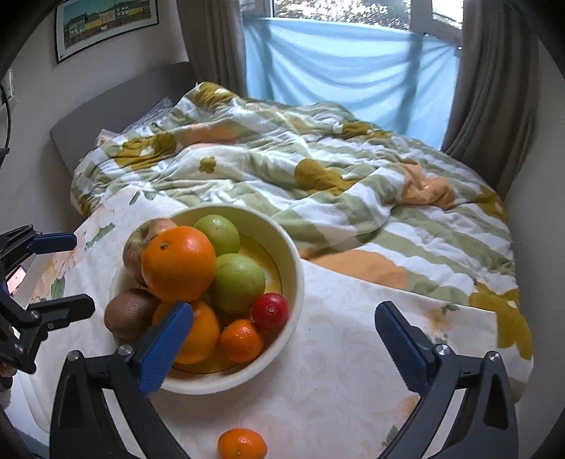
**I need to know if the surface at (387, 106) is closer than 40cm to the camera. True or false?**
false

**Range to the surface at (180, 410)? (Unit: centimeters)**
13.3cm

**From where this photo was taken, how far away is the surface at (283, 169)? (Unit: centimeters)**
60.3cm

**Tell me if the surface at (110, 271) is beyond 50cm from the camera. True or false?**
false

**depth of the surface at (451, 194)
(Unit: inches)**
21.0in

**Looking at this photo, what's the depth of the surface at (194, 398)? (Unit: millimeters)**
142mm

